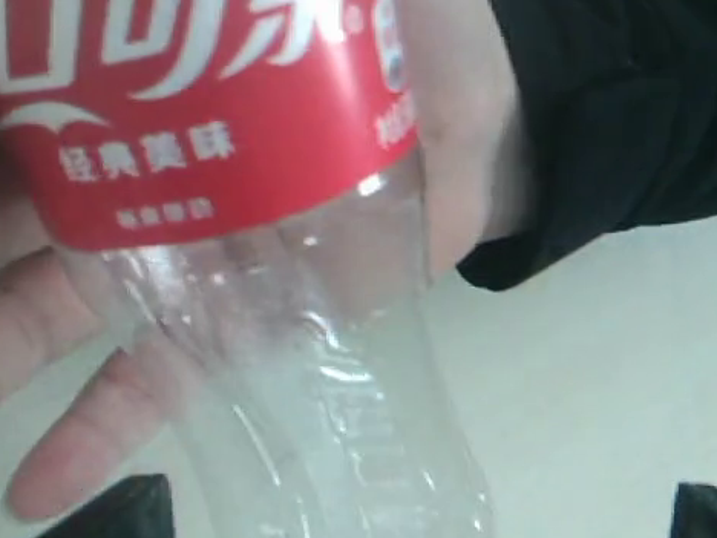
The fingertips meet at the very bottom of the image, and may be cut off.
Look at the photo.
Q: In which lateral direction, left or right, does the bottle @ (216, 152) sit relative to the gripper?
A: Left.
